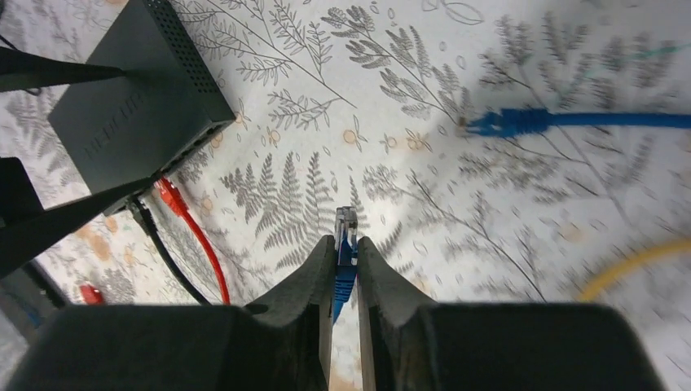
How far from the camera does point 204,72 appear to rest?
0.25 m

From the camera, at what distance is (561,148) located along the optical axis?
0.18 m

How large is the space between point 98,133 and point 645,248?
0.38 metres

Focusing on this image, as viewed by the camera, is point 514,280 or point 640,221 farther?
point 514,280

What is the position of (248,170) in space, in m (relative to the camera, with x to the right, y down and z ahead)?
(-0.075, -0.022, 0.263)

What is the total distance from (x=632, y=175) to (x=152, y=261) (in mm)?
374

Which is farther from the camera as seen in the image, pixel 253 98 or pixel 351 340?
pixel 351 340

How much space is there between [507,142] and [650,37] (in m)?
0.07

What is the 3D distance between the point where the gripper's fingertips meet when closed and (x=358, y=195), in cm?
8.6

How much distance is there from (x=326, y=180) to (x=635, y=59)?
174mm

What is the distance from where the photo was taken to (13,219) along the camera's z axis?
0.683 feet

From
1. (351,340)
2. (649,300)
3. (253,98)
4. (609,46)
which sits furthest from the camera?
(351,340)

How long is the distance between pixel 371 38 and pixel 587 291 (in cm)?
18.5

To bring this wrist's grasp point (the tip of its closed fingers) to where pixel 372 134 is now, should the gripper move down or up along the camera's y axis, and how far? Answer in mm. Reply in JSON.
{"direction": "up", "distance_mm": 58}

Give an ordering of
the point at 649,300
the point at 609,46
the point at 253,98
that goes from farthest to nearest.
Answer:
the point at 253,98 → the point at 649,300 → the point at 609,46

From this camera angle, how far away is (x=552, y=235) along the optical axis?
0.19m

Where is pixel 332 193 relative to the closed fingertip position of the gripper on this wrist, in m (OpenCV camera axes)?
(-0.011, -0.022, 0.090)

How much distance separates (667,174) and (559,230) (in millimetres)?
53

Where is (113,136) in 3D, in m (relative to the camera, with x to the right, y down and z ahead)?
(-0.185, -0.050, 0.274)

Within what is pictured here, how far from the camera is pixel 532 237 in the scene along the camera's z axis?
0.643 feet

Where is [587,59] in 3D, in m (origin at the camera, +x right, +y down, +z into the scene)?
(0.113, -0.066, 0.165)

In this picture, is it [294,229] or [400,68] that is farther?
[294,229]

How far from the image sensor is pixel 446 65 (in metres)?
0.19

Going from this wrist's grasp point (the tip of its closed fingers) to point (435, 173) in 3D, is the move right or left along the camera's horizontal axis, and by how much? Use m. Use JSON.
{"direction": "right", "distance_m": 0.052}

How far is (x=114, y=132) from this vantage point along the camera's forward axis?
0.27 metres

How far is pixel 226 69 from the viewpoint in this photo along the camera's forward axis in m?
0.25

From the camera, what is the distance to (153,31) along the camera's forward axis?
23.0 cm
